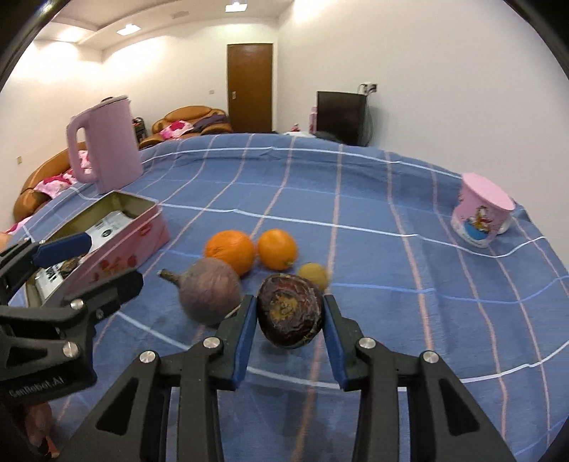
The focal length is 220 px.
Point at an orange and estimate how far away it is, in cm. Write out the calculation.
Position in the image: (232, 246)
Endpoints: (211, 237), (254, 261)
Size in the image = √((254 - 211)² + (261 - 237)²) = 49 px
True size ≈ 4.3 cm
Depth = focal length · true size / size in the image = 220 · 4.3 / 49 = 19.3 cm
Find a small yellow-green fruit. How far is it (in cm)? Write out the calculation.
Position in the image: (313, 272)
Endpoints: (303, 265), (328, 283)
Size in the image = √((328 - 303)² + (283 - 265)²) = 31 px
True size ≈ 2.5 cm
Depth = focal length · true size / size in the image = 220 · 2.5 / 31 = 17.7 cm
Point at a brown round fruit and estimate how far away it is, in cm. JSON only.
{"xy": [289, 302], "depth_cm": 10.7}
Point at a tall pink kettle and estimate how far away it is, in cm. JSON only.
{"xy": [115, 161], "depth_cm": 34.7}
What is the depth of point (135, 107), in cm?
277.0
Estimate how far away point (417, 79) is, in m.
0.817
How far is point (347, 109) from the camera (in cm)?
138.8
